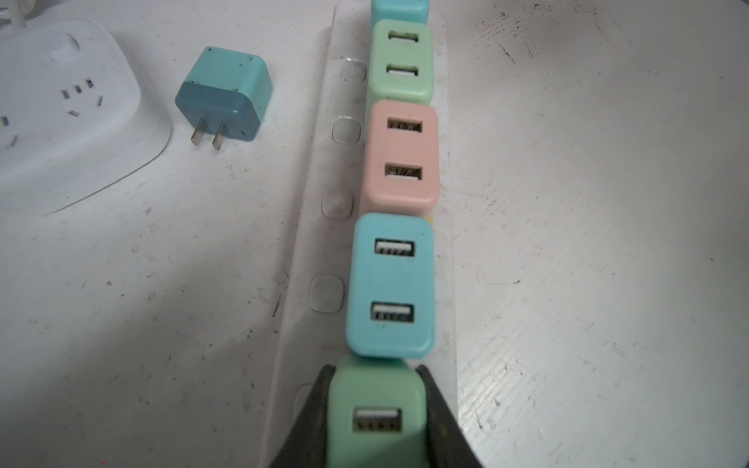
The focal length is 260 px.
Is the blue socket block near <391, 283> a place that the long white power strip near <84, 119> reaches by moving closer to the camera or farther from the camera? Answer in JSON.
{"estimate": "closer"}

In terms of the image's left and right, which way does the teal charger near <222, 98> go to reach the long white power strip near <84, 119>? Answer in JSON.
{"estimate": "left"}

The teal charger near <222, 98> stays where it is. Does the blue socket block near <391, 283> need to be moved left or right to reach it? Answer in JSON.
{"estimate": "left"}

Is the blue socket block near <391, 283> skinnier than 0.04 m? Answer in JSON.
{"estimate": true}

Taking the blue socket block near <391, 283> as the starting point, is the teal charger near <222, 98> up or down in the frame? Answer in JSON.
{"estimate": "up"}

